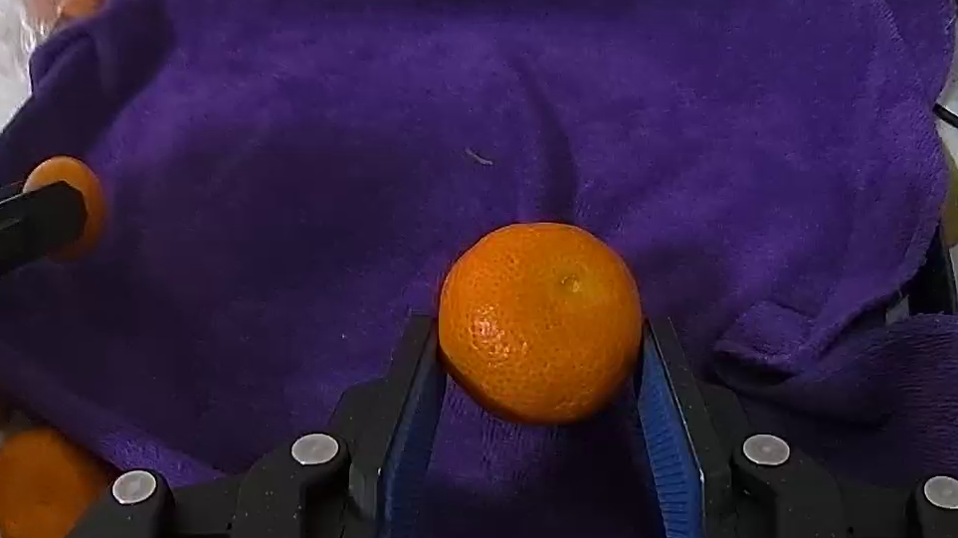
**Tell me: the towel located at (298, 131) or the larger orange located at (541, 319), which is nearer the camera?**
The larger orange

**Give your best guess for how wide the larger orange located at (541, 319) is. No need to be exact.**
~37 mm

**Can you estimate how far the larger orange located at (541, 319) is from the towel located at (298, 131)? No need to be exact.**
~142 mm

